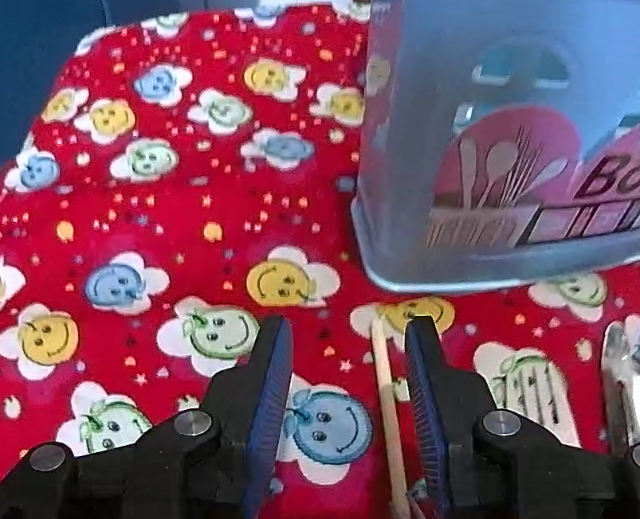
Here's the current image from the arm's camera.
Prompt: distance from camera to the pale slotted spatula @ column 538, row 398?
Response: The pale slotted spatula @ column 538, row 398 sits about 16.2 cm away.

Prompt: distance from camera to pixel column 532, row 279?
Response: Pixel column 532, row 279 sits about 20.3 cm away.

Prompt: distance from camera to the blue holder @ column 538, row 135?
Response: The blue holder @ column 538, row 135 sits about 14.1 cm away.

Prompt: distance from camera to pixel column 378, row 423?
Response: Pixel column 378, row 423 sits about 16.0 cm away.

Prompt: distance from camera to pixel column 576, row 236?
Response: Pixel column 576, row 236 sits about 18.7 cm away.

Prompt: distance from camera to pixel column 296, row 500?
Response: Pixel column 296, row 500 sits about 14.7 cm away.

